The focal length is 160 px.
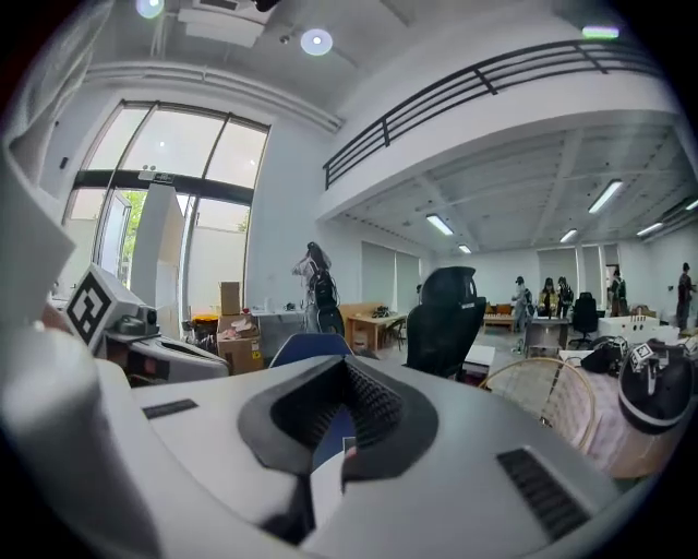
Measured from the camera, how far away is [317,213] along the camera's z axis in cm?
298.9

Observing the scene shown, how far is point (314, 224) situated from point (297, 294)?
1.368 metres

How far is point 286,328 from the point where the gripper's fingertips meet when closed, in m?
2.606

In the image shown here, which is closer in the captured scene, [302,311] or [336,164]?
[302,311]

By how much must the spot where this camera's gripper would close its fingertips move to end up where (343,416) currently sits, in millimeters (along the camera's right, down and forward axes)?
(-13, 634, 564)

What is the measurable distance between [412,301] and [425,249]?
2.092 meters

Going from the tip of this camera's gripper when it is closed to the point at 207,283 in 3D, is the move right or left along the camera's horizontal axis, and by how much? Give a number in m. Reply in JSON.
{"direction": "left", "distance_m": 2.212}

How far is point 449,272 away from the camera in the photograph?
625 millimetres

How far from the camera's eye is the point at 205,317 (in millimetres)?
1992

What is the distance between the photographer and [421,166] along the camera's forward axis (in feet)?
4.900

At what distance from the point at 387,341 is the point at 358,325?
0.895m

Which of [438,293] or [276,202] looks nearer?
[438,293]

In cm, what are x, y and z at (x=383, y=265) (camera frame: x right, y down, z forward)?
(98.3, -30.5, 439.9)

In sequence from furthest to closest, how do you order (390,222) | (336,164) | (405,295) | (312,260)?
(405,295) > (390,222) > (336,164) > (312,260)

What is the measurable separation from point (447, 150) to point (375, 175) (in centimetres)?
92.0

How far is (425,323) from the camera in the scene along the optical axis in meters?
0.608

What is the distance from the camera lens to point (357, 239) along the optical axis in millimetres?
3724

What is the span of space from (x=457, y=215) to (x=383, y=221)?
1.629 m

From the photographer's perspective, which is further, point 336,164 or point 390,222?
point 390,222

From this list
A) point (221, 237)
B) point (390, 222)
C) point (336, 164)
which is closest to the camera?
point (221, 237)

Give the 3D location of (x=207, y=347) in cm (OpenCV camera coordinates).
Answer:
(-172.8, 87.7, 159.2)

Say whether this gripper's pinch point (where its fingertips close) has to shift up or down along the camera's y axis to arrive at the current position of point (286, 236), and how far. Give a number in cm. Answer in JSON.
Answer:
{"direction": "up", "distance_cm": 75.8}

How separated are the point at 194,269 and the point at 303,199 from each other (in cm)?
225.7

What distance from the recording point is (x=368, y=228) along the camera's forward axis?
3.954 m

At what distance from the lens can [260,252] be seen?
2.443 metres

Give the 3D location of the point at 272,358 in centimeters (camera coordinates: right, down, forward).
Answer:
(-112.4, 122.4, 220.4)

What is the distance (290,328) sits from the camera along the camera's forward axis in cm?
246.5
